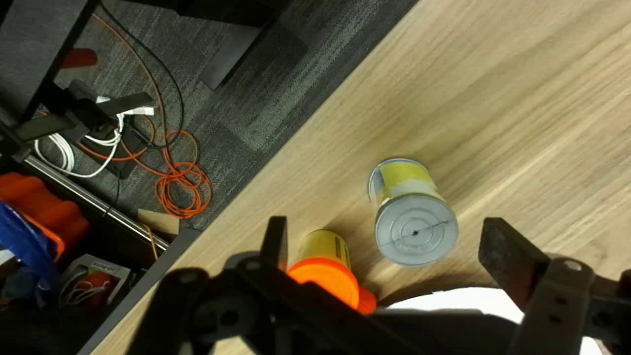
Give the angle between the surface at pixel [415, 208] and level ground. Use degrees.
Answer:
6°.
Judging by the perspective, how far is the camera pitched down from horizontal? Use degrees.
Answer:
68°.
